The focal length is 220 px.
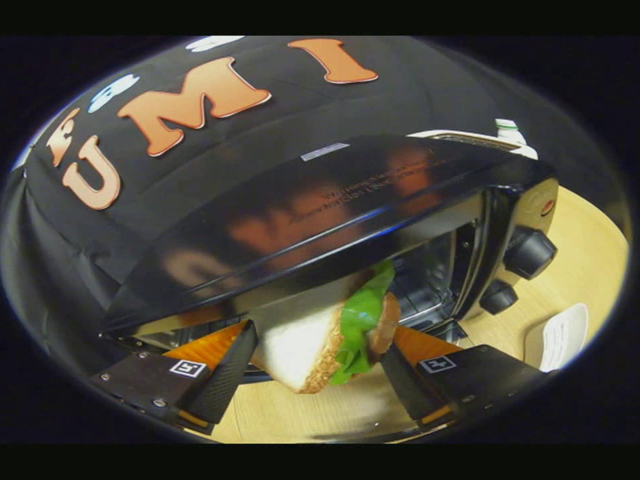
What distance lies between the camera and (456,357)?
0.232ft

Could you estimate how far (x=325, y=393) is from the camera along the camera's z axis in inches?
7.11

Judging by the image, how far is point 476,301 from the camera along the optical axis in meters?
0.129

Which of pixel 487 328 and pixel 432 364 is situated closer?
pixel 432 364

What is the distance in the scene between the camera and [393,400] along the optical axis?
0.147 meters

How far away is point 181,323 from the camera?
0.318 ft

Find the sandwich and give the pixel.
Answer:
(333,333)

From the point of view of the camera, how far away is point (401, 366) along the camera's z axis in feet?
0.271

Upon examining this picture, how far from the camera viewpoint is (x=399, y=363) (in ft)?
0.283

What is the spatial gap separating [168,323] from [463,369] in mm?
156

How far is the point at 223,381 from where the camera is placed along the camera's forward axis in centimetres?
7.6

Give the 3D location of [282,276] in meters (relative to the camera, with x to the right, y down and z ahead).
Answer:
(-0.015, 0.016, 0.083)

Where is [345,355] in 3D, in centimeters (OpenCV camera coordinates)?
(1.3, 6.7, 9.7)

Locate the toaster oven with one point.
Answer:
(346,220)

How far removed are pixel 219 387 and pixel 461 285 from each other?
0.158m

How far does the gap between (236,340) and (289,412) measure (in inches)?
6.76

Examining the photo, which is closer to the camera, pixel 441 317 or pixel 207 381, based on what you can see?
pixel 207 381

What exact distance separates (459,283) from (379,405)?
0.156 meters

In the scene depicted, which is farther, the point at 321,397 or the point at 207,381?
the point at 321,397
